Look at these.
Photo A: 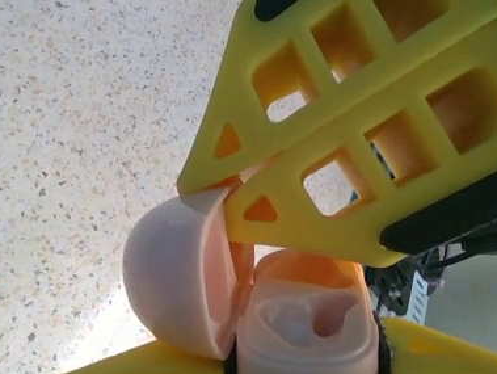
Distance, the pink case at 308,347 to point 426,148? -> 3.3 centimetres
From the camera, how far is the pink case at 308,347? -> 6.9 centimetres
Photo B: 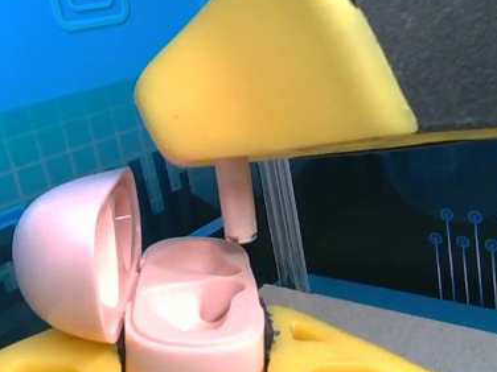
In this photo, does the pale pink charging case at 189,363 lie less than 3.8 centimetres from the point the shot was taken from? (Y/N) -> N
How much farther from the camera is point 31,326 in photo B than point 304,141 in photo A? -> 50.1 centimetres
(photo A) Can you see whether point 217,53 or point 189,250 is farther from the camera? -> point 217,53
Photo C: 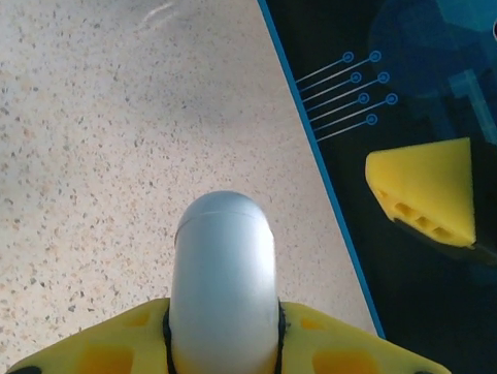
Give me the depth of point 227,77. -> 46.2 centimetres
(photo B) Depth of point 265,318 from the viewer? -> 7.4 centimetres
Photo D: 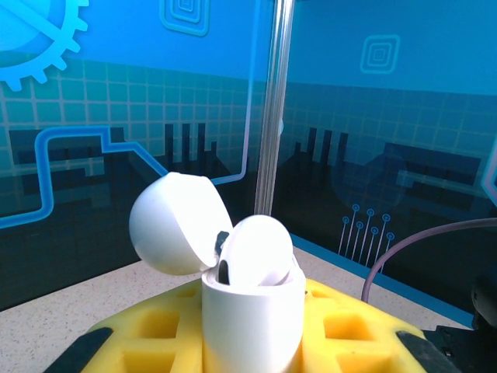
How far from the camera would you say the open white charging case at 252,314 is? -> 5.5 centimetres
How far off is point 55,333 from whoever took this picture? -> 45.7 centimetres
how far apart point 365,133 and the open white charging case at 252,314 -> 69.6 centimetres
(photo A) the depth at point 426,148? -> 7.5 centimetres
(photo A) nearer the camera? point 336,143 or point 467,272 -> point 336,143
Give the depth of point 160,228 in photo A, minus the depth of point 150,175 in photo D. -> -55.9 centimetres
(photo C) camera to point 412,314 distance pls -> 66.0 centimetres
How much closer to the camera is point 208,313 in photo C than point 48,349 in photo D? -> 36.0 centimetres
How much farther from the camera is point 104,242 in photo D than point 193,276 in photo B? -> 51.4 centimetres
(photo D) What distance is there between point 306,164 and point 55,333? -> 63.4 centimetres
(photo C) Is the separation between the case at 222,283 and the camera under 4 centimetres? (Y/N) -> N
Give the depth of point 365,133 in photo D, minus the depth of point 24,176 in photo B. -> 11.5 centimetres
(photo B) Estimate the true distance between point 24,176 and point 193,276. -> 54.7 centimetres
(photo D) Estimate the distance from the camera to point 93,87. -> 51.3 centimetres
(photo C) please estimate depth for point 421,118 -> 62.7 centimetres
